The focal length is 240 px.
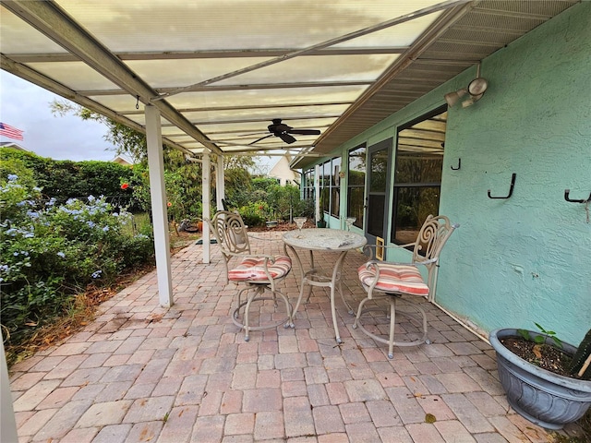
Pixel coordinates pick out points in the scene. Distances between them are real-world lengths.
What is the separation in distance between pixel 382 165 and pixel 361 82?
1.85 m

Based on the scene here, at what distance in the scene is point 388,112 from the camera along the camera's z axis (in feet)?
10.9

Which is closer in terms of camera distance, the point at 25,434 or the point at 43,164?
the point at 25,434

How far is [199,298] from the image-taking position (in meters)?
2.85

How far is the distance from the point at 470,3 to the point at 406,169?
2152 mm

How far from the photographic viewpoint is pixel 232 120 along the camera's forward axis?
10.8 feet

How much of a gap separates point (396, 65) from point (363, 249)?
2844 millimetres

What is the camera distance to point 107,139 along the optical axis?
384 inches

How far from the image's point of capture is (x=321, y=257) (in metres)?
4.55

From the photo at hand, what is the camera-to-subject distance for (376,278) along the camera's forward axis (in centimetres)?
176

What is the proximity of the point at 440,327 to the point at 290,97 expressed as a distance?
280 cm

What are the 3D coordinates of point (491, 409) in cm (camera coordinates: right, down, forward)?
(114, 109, 138)

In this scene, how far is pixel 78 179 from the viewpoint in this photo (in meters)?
8.13

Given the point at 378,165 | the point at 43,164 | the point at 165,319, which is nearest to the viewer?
the point at 165,319

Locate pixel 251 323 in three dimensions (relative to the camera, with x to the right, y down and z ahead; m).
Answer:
(-0.42, 0.99, 2.30)

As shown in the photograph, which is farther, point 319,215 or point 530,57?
point 319,215

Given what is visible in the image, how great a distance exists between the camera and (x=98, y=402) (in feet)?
4.72

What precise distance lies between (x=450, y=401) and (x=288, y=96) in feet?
9.59

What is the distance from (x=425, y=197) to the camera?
116 inches

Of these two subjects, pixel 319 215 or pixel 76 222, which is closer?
pixel 76 222

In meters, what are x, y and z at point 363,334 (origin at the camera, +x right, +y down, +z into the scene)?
(0.60, 1.00, 2.12)

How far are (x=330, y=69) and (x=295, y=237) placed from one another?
5.03 feet

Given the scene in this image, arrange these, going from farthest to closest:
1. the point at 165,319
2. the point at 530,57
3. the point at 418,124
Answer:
the point at 418,124 → the point at 165,319 → the point at 530,57
